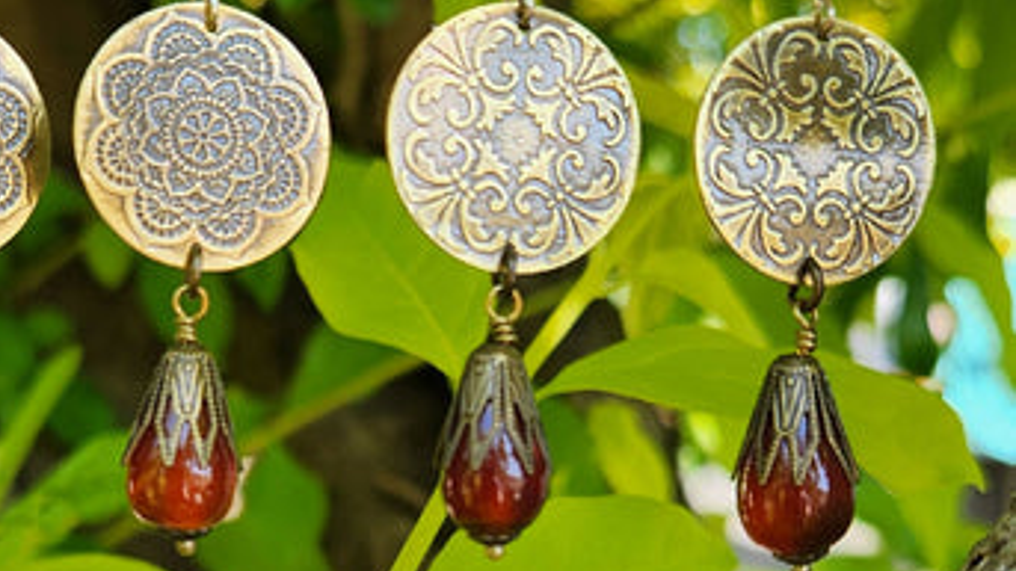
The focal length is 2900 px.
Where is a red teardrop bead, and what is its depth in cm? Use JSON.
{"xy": [795, 465], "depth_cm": 24.1}
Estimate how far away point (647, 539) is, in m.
0.26
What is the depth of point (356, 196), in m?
0.28
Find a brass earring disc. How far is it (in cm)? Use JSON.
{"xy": [513, 137], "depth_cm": 24.3}
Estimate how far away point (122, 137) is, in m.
0.24
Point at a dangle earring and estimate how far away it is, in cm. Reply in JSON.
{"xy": [810, 229], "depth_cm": 24.6}
